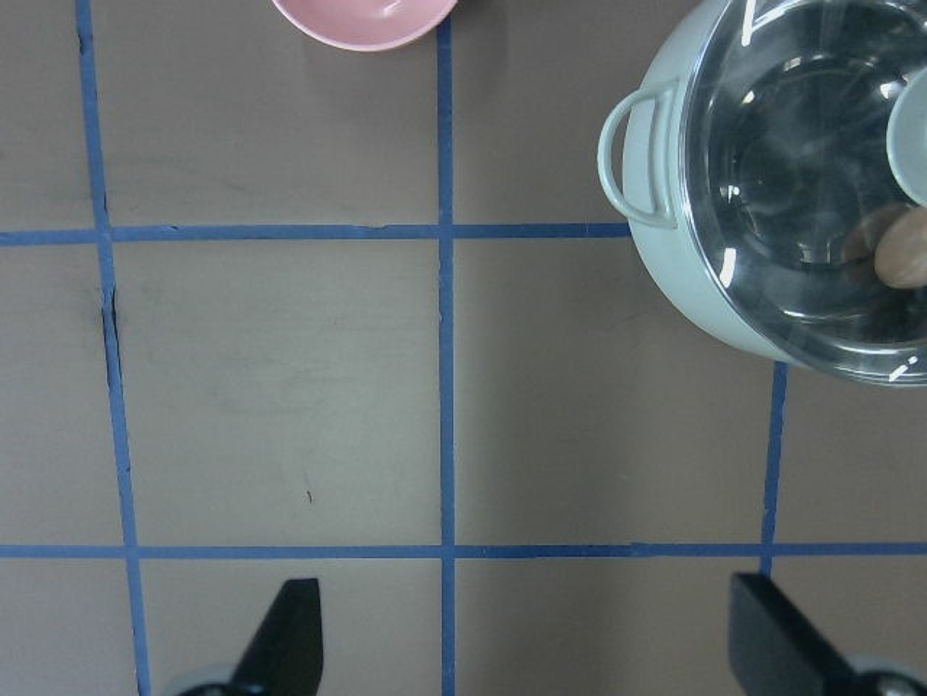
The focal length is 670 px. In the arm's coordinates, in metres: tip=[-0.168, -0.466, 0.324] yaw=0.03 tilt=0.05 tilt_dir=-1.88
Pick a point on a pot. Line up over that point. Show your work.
Pot: pixel (638, 137)
Where the gripper would land: (492, 361)
Error right in the picture ≈ 0.080 m
Error up in the picture ≈ 0.141 m
Picture right, in the arm's axes = (cos(yaw), sin(yaw)) = (cos(0.03), sin(0.03)) = (1.000, 0.030)
Picture up, in the arm's axes = (-sin(yaw), cos(yaw)) = (-0.030, 1.000)
Move = error right × picture right + error up × picture up = 0.080 × (1.000, 0.030) + 0.141 × (-0.030, 1.000) = (0.076, 0.143) m
Target = tip + move = (-0.168, -0.466) + (0.076, 0.143) = (-0.092, -0.323) m
Distance to move = √(0.076² + 0.143²) = 0.162 m
Lined up already (within 0.02 m)? 0.162 ≥ 0.02, so no
